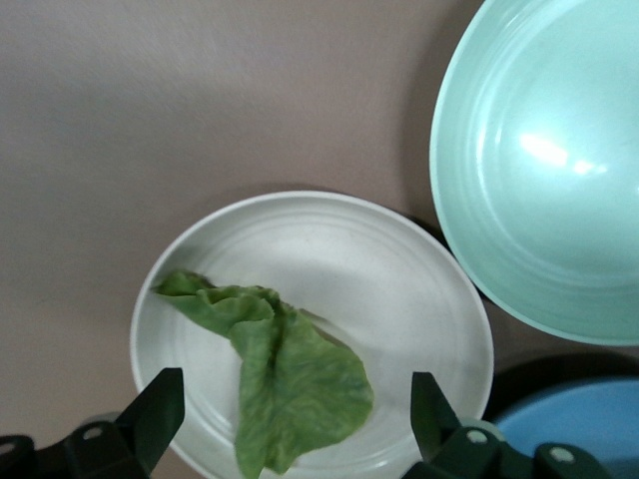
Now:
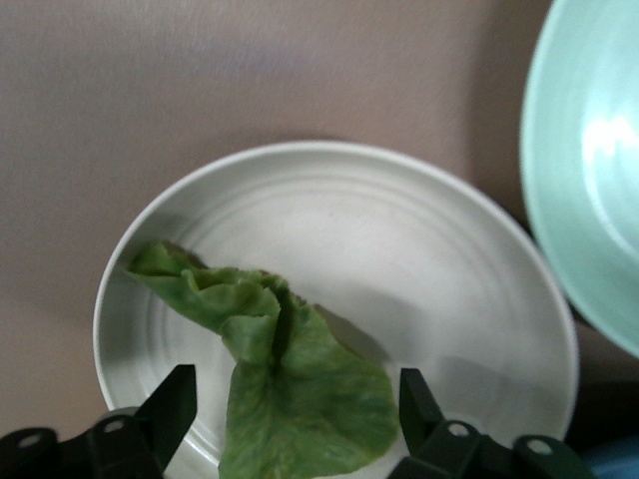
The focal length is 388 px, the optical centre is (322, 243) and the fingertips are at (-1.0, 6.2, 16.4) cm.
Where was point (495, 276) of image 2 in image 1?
[431, 277]
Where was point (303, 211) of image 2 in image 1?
[286, 239]
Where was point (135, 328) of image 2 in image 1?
[162, 338]
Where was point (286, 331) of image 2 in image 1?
[279, 331]
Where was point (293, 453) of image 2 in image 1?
[292, 431]
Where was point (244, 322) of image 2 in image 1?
[247, 326]
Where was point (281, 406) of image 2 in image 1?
[280, 391]
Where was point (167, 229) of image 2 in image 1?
[184, 260]
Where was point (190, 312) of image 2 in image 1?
[204, 322]
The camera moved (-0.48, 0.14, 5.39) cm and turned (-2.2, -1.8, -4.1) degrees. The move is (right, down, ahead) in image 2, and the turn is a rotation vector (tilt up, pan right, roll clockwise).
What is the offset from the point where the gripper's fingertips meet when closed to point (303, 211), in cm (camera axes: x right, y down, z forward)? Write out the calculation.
Same point in image 1: (286, 239)
Lens distortion: small
Without the rotation = (286, 239) rotated by (2.2, 1.8, 4.1) degrees = (299, 222)
Disparity in y = 222 - 211 = 11 px
Pixels from centre = 222 - 243 = -21 px
Depth = (focal length · move down - pixels from centre · move ahead) / disparity = (388 · 0.14 - (-21) · 5.39) / 11 = (54.32 - (-113.19)) / 11 = 167.51 / 11 = 15.2 cm
Right of the camera = (x - centre x) · depth / focal length = (303 - 322) · 15.2 / 388 = -0.7 cm
Down from the camera = (y - centre y) · depth / focal length = (211 - 243) · 15.2 / 388 = -1.3 cm
From the fingertips = (right, down, depth) - fingertips = (-0.7, -1.3, 15.2) - (-1.0, 6.2, 16.4) = (0.3, -7.5, -1.2) cm
Would the fingertips close on that exact spot? no
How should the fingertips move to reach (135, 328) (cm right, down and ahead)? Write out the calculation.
Same point in image 1: (162, 338)
Lens distortion: small
Without the rotation = (162, 338) rotated by (2.2, 1.8, 4.1) degrees = (172, 310)
Disparity in x = 172 - 135 = 37 px
Pixels from centre = 172 - 322 = -150 px
Depth = (focal length · move right - pixels from centre · move ahead) / disparity = (388 · (-0.48) - (-150) · 5.39) / 37 = (-186.24 - (-808.5)) / 37 = 622.26 / 37 = 16.8 cm
Right of the camera = (x - centre x) · depth / focal length = (135 - 322) · 16.8 / 388 = -8.1 cm
Down from the camera = (y - centre y) · depth / focal length = (328 - 243) · 16.8 / 388 = 3.7 cm
From the fingertips = (right, down, depth) - fingertips = (-8.1, 3.7, 16.8) - (-1.0, 6.2, 16.4) = (-7.1, -2.5, 0.4) cm
Would the fingertips close on that exact spot? no
